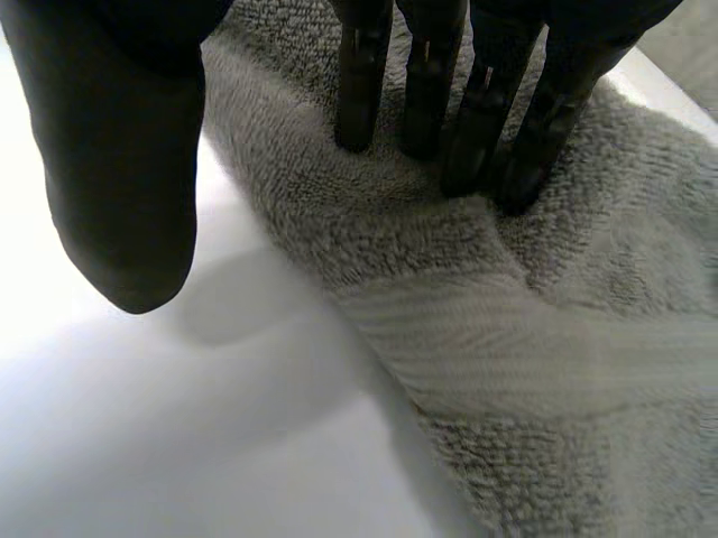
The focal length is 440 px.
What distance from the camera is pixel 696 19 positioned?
55.0 cm

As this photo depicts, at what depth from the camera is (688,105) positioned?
54.9 cm

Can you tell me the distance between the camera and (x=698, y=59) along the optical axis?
0.556m

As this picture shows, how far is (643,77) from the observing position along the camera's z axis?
0.546 meters

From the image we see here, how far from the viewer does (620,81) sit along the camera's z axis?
0.521 m

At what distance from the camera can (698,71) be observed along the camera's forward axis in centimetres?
55.8
